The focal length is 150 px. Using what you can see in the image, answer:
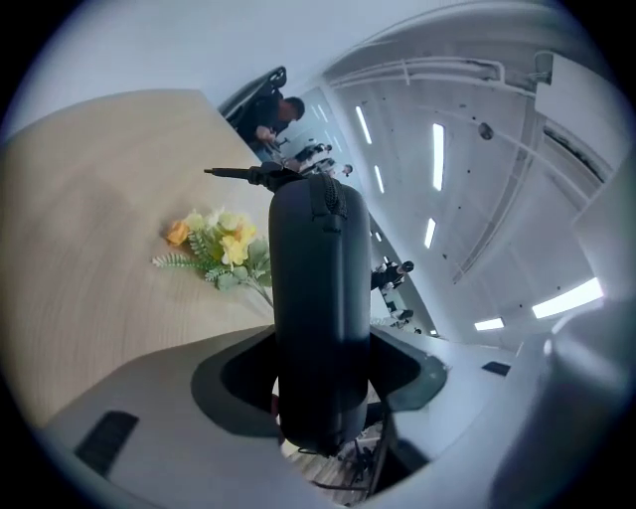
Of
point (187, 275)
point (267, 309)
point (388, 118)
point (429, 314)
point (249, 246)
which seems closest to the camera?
point (187, 275)

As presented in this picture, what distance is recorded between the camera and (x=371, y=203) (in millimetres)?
5877

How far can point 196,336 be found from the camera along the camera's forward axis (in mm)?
156

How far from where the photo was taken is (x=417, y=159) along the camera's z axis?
3.262 metres

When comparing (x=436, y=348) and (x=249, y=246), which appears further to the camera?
(x=249, y=246)

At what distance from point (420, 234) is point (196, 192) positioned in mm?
5685

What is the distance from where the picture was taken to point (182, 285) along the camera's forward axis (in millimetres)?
170

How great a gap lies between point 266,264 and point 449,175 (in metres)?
4.031

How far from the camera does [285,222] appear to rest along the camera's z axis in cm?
8.6

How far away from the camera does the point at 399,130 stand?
3.188m

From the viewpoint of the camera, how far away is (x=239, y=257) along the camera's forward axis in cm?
21.6

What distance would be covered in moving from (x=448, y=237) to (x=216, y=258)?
489.5 centimetres

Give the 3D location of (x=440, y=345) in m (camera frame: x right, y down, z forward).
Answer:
(0.067, 0.052, 0.062)

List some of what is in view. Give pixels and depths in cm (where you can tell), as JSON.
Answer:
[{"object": "thin dark pull strap", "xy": [239, 174]}, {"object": "case", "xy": [318, 299], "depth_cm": 8.1}]

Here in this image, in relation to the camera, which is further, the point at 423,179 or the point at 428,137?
the point at 423,179

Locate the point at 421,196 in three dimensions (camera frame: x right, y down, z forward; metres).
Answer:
(3.106, -1.713, 3.904)

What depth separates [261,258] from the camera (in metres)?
0.270

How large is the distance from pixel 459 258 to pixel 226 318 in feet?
16.045
